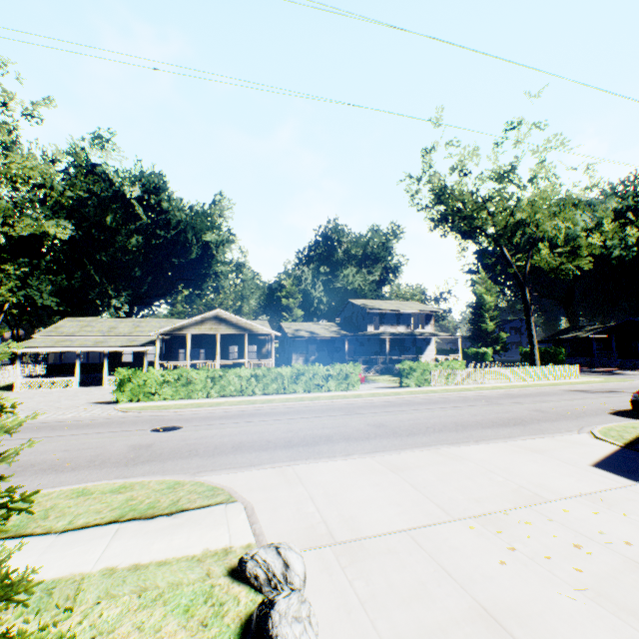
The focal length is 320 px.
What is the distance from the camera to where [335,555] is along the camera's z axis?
4473 mm

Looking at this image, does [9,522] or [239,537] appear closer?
[239,537]

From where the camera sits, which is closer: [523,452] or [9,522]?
[9,522]

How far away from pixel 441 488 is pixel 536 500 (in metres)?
1.67

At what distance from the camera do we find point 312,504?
19.2ft

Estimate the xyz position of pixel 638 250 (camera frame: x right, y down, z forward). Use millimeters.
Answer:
(58409, -12705, 58500)

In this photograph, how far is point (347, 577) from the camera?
4.04 meters

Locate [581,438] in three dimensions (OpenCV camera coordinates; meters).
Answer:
(8.11, 3.69, 9.89)

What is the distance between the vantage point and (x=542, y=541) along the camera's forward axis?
4727 mm

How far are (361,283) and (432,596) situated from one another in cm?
5469

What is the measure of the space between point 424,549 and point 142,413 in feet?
47.1

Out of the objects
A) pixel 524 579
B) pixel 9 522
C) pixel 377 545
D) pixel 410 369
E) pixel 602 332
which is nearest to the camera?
pixel 524 579

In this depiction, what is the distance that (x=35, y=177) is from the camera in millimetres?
23609

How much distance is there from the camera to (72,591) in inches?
148

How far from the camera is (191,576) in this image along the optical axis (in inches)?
160

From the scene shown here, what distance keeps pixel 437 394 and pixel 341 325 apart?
25512 millimetres

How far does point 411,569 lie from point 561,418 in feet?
40.0

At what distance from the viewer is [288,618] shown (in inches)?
118

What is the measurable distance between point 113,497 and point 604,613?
297 inches

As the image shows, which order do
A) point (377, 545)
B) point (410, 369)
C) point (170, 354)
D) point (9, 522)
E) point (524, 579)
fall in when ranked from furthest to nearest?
point (170, 354), point (410, 369), point (9, 522), point (377, 545), point (524, 579)

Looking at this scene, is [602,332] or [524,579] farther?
[602,332]

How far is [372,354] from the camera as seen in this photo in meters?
41.7

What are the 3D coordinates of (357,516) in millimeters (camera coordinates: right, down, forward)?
(658, 3375, 5469)
